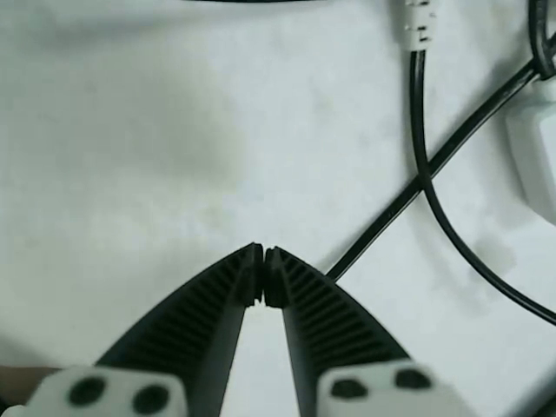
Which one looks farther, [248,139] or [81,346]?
[81,346]

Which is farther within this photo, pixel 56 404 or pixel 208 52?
pixel 208 52

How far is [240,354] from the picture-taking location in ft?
0.608

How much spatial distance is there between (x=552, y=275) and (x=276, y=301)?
13.7cm

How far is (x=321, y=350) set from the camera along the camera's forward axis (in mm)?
85

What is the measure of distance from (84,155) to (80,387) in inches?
3.82

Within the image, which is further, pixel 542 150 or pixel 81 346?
pixel 81 346

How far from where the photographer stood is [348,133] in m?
0.147

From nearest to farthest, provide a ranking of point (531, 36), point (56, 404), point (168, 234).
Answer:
point (56, 404) < point (531, 36) < point (168, 234)

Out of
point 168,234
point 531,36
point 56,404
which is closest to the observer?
point 56,404

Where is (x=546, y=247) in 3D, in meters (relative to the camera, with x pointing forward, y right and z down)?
(0.170, 0.118, 0.019)

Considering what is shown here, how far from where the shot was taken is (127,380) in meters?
0.073

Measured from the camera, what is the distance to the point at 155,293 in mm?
170

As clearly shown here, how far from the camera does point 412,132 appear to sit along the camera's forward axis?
144 millimetres

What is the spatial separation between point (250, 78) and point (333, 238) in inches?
2.81

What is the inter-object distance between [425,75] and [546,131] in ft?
0.144

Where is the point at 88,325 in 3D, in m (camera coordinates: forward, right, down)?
(0.176, -0.082, 0.054)

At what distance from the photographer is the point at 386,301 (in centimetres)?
17.7

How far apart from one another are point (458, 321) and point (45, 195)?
18.5 centimetres

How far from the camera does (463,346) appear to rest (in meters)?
0.190

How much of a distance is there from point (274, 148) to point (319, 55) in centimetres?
3.6

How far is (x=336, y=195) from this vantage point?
0.511 ft

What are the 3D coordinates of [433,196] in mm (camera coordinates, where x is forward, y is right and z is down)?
(151, 61, -2)
